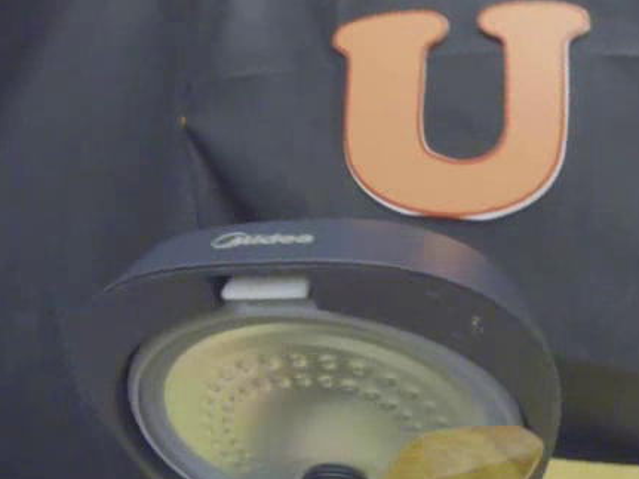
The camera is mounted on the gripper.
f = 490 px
Determine the additional camera distance of the spot at pixel x=9, y=286 over the spot at pixel x=578, y=343.

0.226m

I'd like the distance from the camera to the spot at pixel x=260, y=178.

0.715m

The spot at pixel x=107, y=171 — depth?

0.707m

How far away does the spot at pixel x=30, y=298 sit from the point where this was shot?

0.720m

The spot at pixel x=363, y=286 — depth?

0.127m

Let me know whether the spot at pixel x=6, y=405 is farther from the camera than 1.7m.

nope

